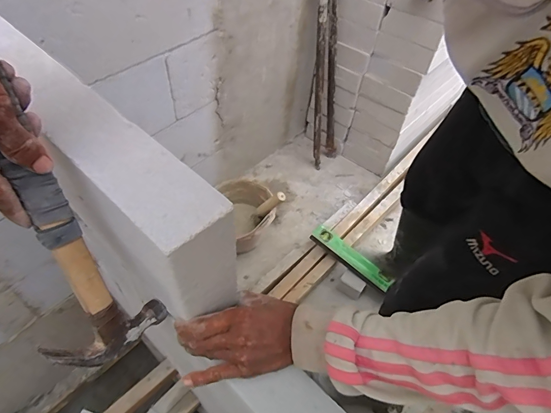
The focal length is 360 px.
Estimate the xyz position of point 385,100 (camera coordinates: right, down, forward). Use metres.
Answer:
(0.393, -0.378, 1.369)

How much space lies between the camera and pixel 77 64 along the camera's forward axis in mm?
747

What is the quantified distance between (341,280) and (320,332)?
0.838 m

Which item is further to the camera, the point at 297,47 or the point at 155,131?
the point at 297,47

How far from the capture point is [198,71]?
101.8 cm

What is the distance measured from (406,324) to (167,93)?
2.819 feet

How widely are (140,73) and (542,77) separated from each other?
840 millimetres

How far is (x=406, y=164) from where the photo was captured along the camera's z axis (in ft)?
4.801

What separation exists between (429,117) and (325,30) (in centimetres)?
58.7

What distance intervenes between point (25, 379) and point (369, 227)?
1305 mm

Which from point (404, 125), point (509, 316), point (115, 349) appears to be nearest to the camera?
point (509, 316)

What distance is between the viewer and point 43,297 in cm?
100.2

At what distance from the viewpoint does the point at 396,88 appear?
4.316 ft

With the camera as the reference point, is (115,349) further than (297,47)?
No

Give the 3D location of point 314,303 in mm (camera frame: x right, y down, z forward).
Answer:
(124, 314, 1149)

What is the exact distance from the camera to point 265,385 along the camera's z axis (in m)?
0.409

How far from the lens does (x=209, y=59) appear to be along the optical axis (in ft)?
3.374

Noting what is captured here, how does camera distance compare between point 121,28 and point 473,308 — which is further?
point 121,28

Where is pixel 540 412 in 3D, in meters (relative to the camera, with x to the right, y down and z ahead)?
(0.187, 0.146, 0.256)

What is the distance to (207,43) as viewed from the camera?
98.9cm

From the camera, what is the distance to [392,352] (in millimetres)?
330

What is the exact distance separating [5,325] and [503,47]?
123.0cm

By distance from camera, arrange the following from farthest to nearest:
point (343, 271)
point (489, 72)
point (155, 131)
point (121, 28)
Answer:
point (343, 271)
point (155, 131)
point (121, 28)
point (489, 72)
